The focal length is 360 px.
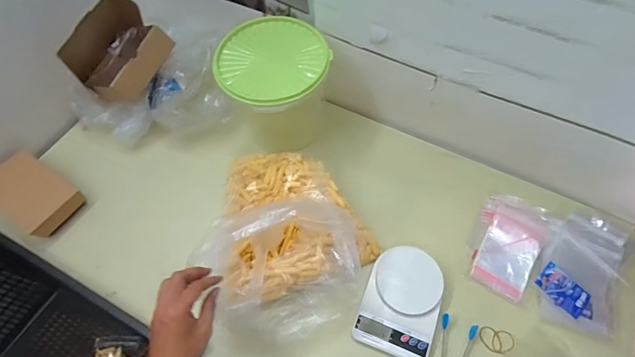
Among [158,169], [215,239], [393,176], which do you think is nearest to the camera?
[215,239]

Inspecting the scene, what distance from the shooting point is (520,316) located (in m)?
0.611

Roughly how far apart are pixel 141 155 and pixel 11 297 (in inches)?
18.77

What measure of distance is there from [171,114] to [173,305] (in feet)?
1.468

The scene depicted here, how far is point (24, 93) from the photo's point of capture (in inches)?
32.97

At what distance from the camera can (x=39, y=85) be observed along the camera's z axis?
2.814ft

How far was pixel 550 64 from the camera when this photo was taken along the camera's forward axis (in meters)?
0.525

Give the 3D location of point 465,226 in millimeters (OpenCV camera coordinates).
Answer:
(291, 95, 693)

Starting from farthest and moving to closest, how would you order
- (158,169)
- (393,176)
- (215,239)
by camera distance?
(158,169) > (393,176) > (215,239)

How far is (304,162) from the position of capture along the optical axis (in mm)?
720

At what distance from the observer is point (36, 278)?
0.925 metres

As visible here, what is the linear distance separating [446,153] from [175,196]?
618 millimetres

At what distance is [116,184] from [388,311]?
638 millimetres

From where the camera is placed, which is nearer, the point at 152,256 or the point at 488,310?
the point at 488,310

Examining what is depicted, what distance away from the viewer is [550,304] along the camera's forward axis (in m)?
0.598

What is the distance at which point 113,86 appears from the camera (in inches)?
29.37

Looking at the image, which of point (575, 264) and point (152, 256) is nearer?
point (575, 264)

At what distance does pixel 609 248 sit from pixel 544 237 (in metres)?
0.113

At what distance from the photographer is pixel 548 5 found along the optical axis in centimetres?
46.3

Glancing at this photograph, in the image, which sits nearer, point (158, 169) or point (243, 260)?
point (243, 260)

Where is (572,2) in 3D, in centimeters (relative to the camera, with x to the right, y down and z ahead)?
(32.7, -22.5, 44.7)

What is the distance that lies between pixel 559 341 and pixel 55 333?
111.6cm

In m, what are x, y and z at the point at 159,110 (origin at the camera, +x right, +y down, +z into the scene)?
(-0.327, -0.140, 0.761)
